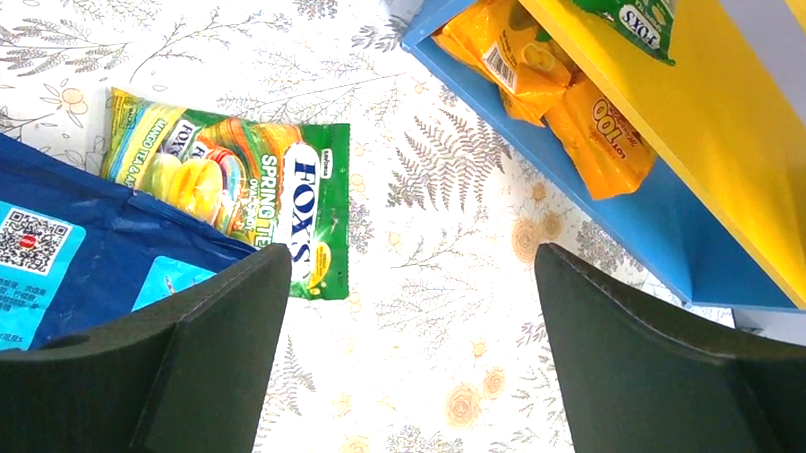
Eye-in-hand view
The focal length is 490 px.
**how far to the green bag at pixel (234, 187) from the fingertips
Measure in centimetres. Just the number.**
21.3

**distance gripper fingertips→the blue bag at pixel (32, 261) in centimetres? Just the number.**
22.3

